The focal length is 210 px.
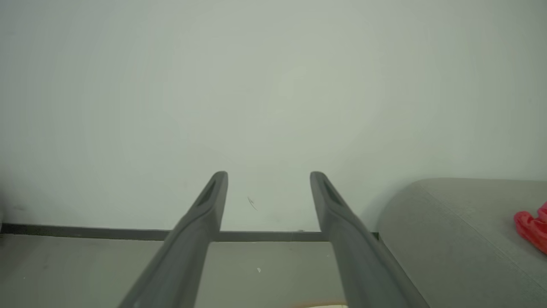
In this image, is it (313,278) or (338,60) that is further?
(313,278)

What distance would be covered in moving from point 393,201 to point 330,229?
0.689m

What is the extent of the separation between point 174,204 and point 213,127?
0.286 m

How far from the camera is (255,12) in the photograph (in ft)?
1.379

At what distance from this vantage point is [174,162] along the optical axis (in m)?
0.564

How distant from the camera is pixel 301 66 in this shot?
47.9cm

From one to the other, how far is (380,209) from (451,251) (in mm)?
272

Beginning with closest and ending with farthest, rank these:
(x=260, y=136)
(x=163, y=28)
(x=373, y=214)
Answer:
(x=163, y=28)
(x=260, y=136)
(x=373, y=214)

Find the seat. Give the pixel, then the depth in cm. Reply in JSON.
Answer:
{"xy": [461, 240], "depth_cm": 42.6}

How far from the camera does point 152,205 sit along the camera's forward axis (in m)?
0.622

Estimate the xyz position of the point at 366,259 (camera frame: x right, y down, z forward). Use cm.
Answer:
(2.6, 3.2, 5.8)

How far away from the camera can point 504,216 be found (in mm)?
414

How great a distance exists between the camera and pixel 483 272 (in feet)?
1.218

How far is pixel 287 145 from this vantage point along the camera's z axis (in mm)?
569

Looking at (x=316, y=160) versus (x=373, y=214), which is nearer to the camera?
(x=316, y=160)

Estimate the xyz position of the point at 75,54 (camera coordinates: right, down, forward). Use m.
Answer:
(-0.435, -0.202, 0.422)

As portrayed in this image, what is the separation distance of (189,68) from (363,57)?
399 millimetres

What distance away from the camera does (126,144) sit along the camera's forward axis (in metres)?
0.529
